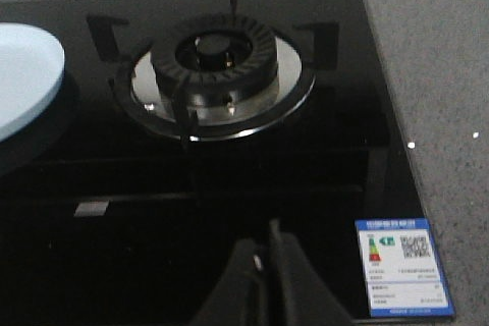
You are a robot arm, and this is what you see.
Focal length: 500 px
the blue label camera distance (mm)	307
the blue label measured width (mm)	46
